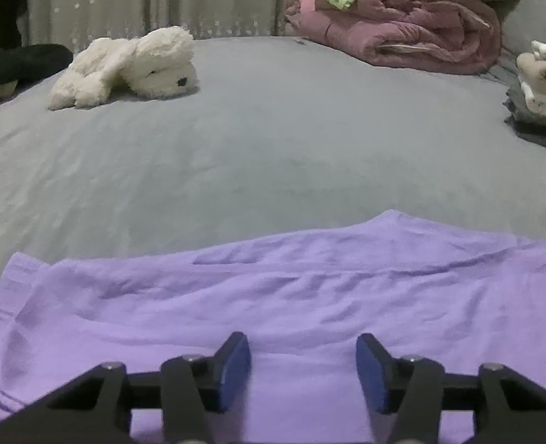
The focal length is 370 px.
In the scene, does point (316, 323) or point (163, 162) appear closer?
point (316, 323)

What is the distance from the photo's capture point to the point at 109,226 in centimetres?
24.8

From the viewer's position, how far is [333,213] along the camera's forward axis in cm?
27.1

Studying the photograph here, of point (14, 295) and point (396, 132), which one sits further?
point (396, 132)

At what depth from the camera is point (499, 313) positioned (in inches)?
7.17

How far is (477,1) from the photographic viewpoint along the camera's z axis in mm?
897

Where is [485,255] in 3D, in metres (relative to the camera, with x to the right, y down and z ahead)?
(0.144, 0.021, 0.225)

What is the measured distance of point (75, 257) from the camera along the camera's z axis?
0.713ft

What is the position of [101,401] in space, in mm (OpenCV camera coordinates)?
(-40, 40, 72)

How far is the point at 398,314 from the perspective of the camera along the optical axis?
18.1 centimetres

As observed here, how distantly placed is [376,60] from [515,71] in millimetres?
468

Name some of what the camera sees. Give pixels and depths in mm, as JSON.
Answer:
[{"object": "folded purple garment", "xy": [304, 295], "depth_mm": 192}, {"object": "grey bed", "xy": [304, 151], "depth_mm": 371}, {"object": "white plush toy", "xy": [130, 67], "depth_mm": 525}, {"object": "rolled pink duvet", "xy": [404, 27], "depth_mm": 907}]

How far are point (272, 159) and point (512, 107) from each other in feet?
1.607

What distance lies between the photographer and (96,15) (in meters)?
1.921

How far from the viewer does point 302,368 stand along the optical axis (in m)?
0.153

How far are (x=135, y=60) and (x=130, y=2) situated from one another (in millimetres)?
1949

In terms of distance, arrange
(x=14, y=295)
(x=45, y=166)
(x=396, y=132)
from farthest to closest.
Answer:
(x=396, y=132)
(x=45, y=166)
(x=14, y=295)

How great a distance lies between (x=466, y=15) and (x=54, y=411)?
125.1cm
